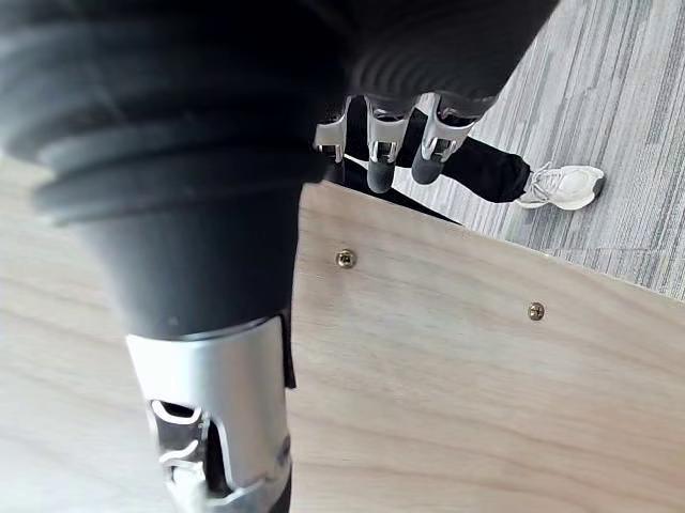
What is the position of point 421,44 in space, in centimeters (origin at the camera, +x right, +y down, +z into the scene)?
(1.7, -4.4, 6.4)

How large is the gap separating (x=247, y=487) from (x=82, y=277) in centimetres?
11.4

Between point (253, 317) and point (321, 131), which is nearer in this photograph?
point (253, 317)

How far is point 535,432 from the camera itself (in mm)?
182

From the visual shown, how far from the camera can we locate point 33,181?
5.01 inches

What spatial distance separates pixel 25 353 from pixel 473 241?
0.669 feet

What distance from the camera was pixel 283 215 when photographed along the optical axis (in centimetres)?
6.0

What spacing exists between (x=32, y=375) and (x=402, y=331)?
15.9 cm

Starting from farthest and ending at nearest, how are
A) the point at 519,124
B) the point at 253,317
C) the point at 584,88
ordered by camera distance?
the point at 519,124, the point at 584,88, the point at 253,317

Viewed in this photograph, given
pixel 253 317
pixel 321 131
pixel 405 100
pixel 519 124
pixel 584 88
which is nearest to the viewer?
pixel 253 317

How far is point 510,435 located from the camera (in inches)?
6.99

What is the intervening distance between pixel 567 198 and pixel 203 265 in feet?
3.610

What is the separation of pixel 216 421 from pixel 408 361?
11.3 centimetres

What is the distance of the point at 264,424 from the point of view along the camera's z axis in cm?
7.0

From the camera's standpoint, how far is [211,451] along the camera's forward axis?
66mm

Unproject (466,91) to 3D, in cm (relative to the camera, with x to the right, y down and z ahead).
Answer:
(3.5, -4.7, 8.5)

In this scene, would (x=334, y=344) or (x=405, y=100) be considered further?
(x=334, y=344)

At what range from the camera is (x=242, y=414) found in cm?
6.6

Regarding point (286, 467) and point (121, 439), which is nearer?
point (286, 467)

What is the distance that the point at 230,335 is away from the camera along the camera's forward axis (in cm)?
6.1

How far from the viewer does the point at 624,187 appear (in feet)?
2.629

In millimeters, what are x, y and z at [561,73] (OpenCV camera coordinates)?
(791, -677, 1109)

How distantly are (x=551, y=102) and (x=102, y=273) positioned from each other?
1453 millimetres
